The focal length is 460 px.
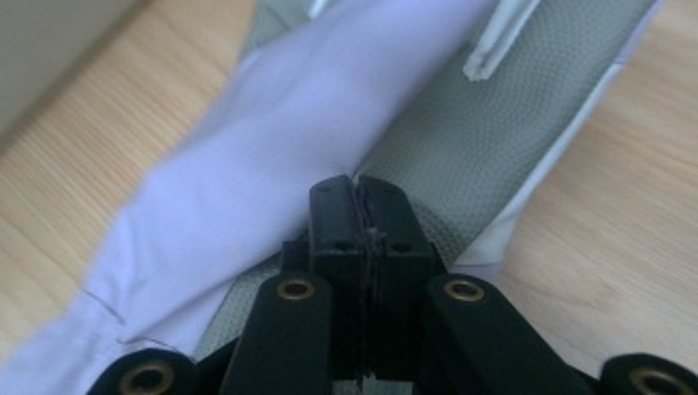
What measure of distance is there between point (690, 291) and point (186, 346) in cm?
13.6

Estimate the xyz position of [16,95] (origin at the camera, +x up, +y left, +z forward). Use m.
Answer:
(0.036, 0.118, 0.153)

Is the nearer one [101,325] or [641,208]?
[101,325]

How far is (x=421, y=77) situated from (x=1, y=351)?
0.147 m

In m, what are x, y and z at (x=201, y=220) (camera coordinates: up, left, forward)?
(-0.005, 0.032, 0.099)

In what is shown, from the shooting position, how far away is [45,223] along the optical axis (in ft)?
0.488

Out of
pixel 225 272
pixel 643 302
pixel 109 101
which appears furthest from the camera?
pixel 109 101

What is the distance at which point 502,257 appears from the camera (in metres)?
0.139

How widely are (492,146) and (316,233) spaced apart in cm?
5.2

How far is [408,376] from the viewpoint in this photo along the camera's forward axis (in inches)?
3.05

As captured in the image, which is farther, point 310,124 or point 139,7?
point 139,7

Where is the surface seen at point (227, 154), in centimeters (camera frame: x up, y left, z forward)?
(1.0, 2.8, 10.4)

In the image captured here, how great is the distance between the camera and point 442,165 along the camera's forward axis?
0.111 metres

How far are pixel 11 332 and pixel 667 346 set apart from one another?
0.190m

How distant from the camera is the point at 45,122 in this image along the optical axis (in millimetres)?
164

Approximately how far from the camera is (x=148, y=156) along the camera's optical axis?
0.158 m

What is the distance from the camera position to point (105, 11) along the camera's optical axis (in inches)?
6.61

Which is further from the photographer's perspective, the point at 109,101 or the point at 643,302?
the point at 109,101

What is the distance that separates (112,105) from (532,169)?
14.5cm

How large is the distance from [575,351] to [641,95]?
0.290 feet

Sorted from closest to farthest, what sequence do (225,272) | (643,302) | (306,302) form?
(306,302) → (225,272) → (643,302)

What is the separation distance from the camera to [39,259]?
5.67 inches

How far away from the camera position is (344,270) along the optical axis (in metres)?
0.078
